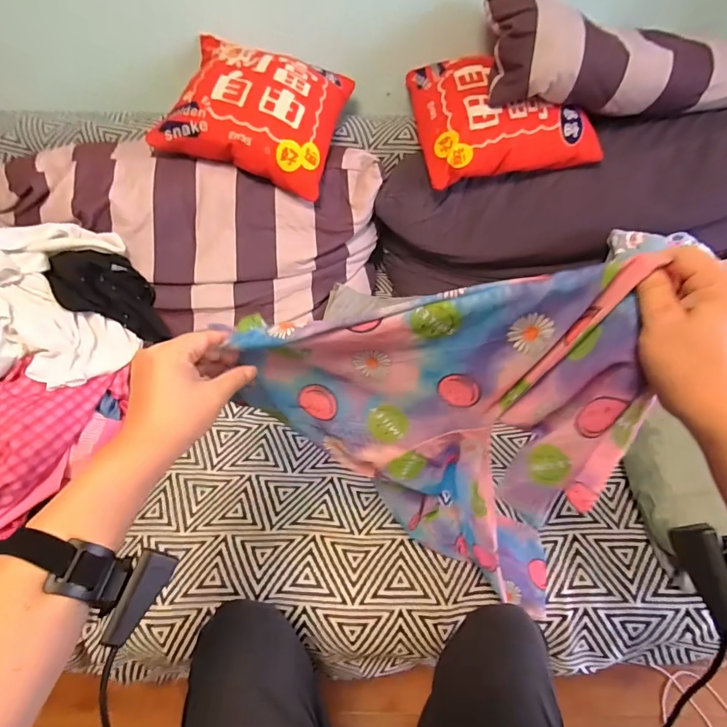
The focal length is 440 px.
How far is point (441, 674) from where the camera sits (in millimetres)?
545

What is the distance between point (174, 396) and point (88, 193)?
80.4 cm

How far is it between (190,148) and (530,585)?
102.2 cm

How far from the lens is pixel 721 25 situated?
54.12 inches

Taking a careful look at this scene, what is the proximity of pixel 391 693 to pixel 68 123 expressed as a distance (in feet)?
4.88

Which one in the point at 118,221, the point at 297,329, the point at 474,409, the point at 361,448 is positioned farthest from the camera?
the point at 118,221

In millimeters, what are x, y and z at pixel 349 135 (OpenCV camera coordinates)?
(-30, -539, 1103)

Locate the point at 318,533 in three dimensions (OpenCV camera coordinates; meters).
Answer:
(-0.073, 0.281, 0.694)

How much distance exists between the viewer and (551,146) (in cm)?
91.2

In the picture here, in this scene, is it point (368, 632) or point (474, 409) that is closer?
point (474, 409)

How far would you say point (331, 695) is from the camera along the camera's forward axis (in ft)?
2.82

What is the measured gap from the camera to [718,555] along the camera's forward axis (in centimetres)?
28.4

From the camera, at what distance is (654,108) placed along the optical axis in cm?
89.2

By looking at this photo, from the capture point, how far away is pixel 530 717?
0.44 meters

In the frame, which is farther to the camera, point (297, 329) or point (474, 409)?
point (474, 409)

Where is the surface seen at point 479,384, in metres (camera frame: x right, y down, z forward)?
(0.119, 0.024, 0.443)

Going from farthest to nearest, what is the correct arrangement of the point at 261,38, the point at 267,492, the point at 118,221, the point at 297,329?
the point at 261,38 → the point at 118,221 → the point at 267,492 → the point at 297,329

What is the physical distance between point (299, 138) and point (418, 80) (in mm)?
326

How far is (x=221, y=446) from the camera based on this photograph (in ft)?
2.67

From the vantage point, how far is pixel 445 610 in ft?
2.05

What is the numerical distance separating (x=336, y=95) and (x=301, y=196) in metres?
0.25

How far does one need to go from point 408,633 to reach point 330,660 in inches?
5.31

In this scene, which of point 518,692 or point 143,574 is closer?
point 143,574
